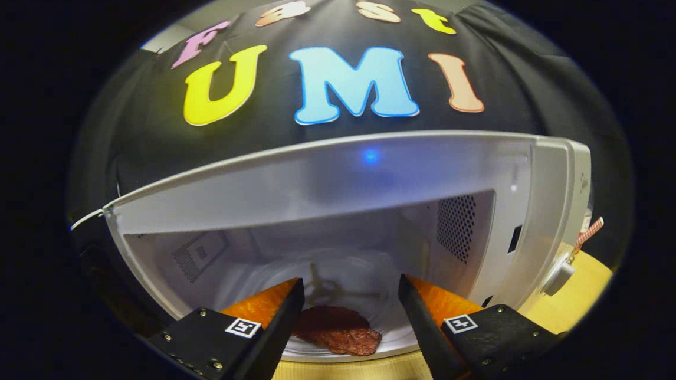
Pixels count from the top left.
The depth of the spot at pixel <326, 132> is 46 cm.
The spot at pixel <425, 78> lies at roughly 45 cm from the camera.
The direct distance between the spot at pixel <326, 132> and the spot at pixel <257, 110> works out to 20 cm.
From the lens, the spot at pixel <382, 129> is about 46 cm away.
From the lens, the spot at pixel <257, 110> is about 44 cm away.
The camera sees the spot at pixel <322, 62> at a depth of 43 cm.
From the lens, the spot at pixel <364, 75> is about 44 cm away.
